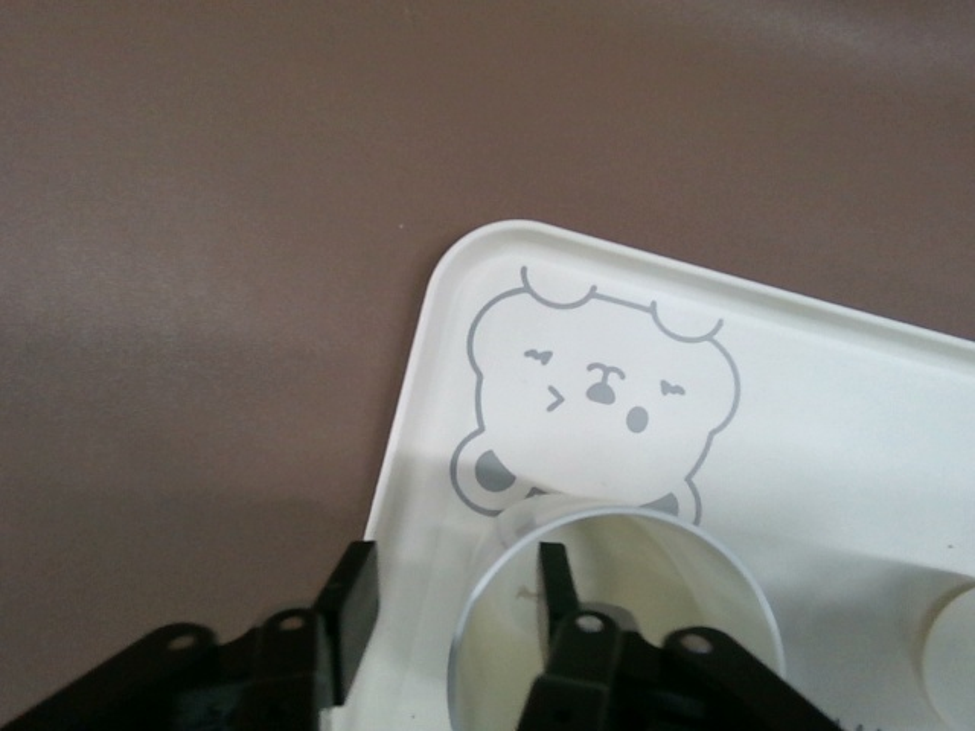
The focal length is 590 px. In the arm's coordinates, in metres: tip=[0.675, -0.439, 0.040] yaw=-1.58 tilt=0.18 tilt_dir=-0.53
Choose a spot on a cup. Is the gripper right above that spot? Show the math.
Cup: at (637, 559)
Spot straight below the gripper: (455, 595)
Offset right in the image ≈ 0.062 m
Offset up in the image ≈ 0.001 m
Image right, in the arm's axes = (cos(yaw), sin(yaw)) = (cos(-1.58), sin(-1.58)) = (-0.009, -1.000)
Image up, in the arm's axes = (-sin(yaw), cos(yaw)) = (1.000, -0.009)
Move = offset right · image right + offset up · image up = 0.062 · (-0.009, -1.000) + 0.001 · (1.000, -0.009) = (0.000, -0.062) m
New position = tip + move = (0.675, -0.439) + (0.000, -0.062) = (0.675, -0.501) m
Length of the move = √(0.000² + (-0.062)²) = 0.062 m
Lined up (within 0.02 m)? 0.062 ≥ 0.02, so no
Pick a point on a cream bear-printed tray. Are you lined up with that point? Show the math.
Cream bear-printed tray: at (797, 425)
Spot straight below the gripper: (455, 595)
Offset right in the image ≈ 0.131 m
Offset up in the image ≈ 0.043 m
Image right, in the arm's axes = (cos(yaw), sin(yaw)) = (cos(-1.58), sin(-1.58)) = (-0.009, -1.000)
Image up, in the arm's axes = (-sin(yaw), cos(yaw)) = (1.000, -0.009)
Move = offset right · image right + offset up · image up = 0.131 · (-0.009, -1.000) + 0.043 · (1.000, -0.009) = (0.042, -0.131) m
New position = tip + move = (0.675, -0.439) + (0.042, -0.131) = (0.717, -0.570) m
Length of the move = √(0.042² + (-0.131)²) = 0.138 m
Lined up (within 0.02 m)? 0.138 ≥ 0.02, so no
